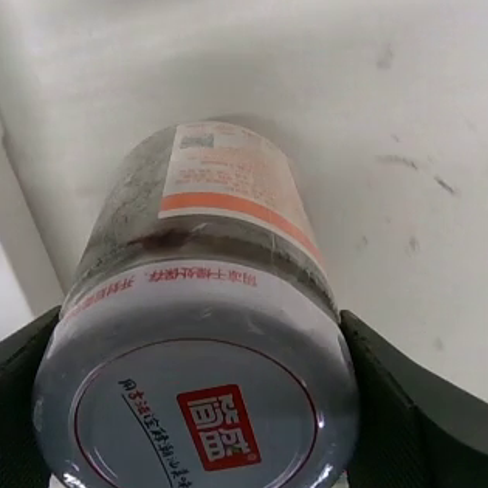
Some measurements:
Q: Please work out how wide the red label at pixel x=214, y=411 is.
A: 11 millimeters.
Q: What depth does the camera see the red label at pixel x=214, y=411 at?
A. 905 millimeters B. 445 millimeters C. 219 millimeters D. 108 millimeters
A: D
